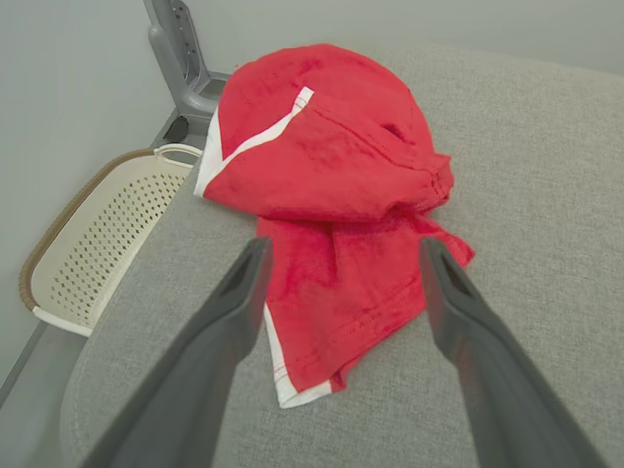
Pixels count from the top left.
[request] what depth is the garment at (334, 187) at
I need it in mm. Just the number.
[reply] 233
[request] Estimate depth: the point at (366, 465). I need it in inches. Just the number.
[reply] 7.5
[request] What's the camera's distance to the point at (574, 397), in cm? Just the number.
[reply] 19.4
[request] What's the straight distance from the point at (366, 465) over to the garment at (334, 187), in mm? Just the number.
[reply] 158
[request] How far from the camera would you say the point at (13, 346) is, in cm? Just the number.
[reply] 49.6
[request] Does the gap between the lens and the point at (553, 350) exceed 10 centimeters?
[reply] Yes
